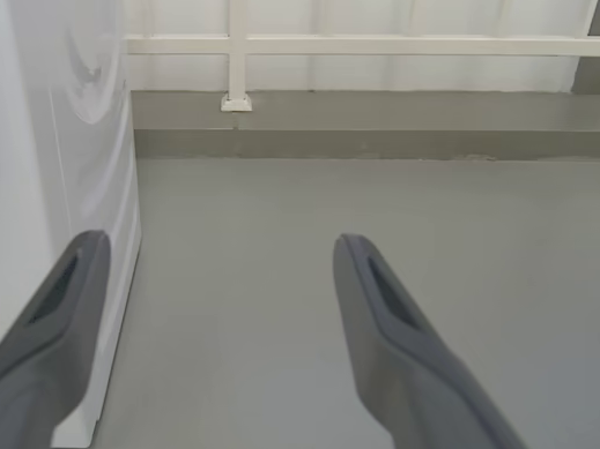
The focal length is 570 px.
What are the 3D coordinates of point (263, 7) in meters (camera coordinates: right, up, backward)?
(-0.079, 0.493, -1.246)

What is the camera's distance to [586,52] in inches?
53.26

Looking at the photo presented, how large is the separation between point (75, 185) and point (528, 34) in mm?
1198

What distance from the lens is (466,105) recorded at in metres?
1.414

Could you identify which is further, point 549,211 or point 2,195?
point 549,211

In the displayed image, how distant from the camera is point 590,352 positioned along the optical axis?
831 mm

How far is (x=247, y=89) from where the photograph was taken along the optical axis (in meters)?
1.378

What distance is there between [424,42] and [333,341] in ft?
2.513

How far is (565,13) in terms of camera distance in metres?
1.347

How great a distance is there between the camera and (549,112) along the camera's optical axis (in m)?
1.410

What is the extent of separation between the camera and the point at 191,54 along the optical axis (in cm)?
126.5

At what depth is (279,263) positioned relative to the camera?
0.943m

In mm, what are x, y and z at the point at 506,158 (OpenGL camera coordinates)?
(464, 152, -1360)

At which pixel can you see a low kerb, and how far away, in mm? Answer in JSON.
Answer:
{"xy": [506, 128], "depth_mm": 1326}

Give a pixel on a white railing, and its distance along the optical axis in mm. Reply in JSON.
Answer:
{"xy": [391, 45], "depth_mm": 1269}

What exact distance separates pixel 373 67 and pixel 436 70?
0.155m

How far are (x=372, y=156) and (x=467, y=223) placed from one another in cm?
30.2

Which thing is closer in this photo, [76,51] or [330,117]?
[76,51]

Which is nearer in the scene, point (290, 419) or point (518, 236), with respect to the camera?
point (290, 419)
